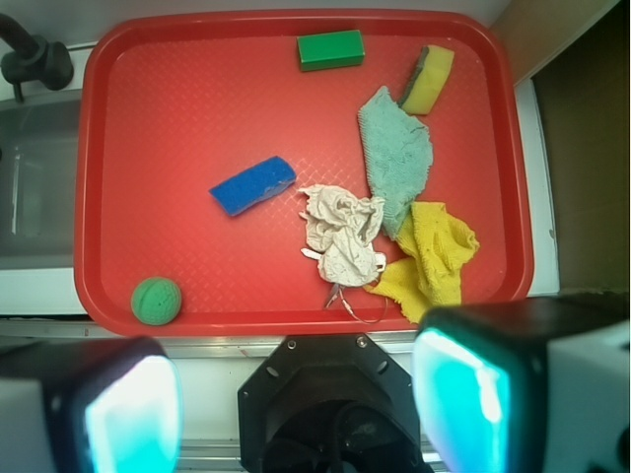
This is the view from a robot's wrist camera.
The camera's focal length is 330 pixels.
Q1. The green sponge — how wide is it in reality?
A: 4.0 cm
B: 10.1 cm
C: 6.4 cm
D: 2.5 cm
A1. D: 2.5 cm

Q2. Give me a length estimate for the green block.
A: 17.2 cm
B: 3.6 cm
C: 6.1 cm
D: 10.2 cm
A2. C: 6.1 cm

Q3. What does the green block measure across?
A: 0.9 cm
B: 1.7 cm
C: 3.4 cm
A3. C: 3.4 cm

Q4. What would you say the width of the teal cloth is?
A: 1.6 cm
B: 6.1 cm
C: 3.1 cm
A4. B: 6.1 cm

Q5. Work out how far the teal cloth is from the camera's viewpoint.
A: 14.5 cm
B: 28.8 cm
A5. B: 28.8 cm

